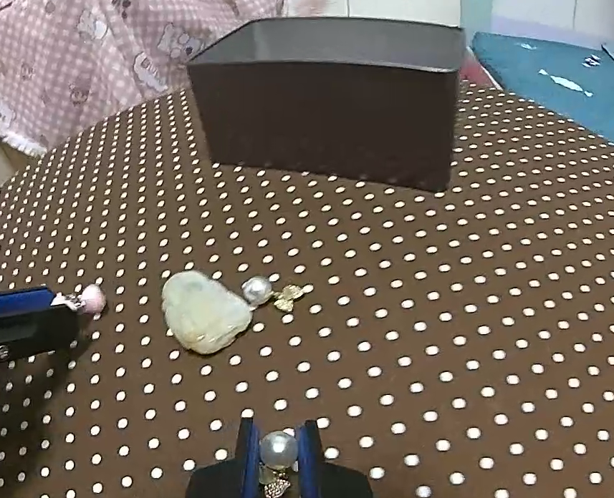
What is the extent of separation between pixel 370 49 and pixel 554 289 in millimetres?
189

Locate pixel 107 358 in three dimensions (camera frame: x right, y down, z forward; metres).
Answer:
(-0.084, 0.044, 0.168)

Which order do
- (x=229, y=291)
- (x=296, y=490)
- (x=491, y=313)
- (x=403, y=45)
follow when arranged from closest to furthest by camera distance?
1. (x=296, y=490)
2. (x=491, y=313)
3. (x=229, y=291)
4. (x=403, y=45)

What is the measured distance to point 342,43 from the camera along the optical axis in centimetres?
27.4

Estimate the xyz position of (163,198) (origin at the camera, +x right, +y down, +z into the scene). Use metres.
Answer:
(-0.083, -0.031, 0.248)

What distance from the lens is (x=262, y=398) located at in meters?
0.15

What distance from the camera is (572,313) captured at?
16.3 cm

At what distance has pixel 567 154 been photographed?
252 mm

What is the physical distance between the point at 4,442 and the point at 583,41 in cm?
179.5

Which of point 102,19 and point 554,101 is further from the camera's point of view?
point 554,101

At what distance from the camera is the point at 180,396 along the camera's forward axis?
0.15m

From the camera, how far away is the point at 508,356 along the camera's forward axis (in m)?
0.15

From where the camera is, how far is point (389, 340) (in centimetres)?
16.3

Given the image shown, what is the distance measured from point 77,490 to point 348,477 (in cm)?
10.4

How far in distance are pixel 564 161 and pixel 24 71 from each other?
93.4 centimetres

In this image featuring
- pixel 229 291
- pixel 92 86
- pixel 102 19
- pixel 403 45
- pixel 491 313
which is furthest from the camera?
pixel 92 86

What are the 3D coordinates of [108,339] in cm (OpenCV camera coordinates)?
(-8.6, 3.7, 17.5)

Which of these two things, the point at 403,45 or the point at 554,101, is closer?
the point at 403,45

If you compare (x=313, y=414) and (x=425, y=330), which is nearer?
(x=313, y=414)

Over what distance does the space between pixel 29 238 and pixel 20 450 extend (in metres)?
0.15

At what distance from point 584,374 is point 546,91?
1082mm

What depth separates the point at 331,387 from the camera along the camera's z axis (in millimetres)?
150

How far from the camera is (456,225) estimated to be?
0.21 metres
